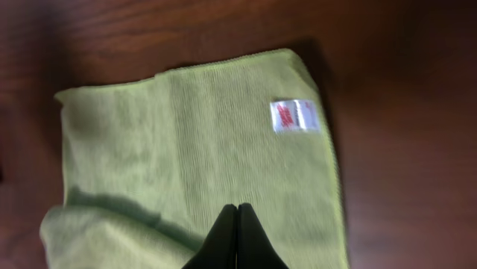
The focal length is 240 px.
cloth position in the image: (187, 150)
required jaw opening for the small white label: 23 millimeters
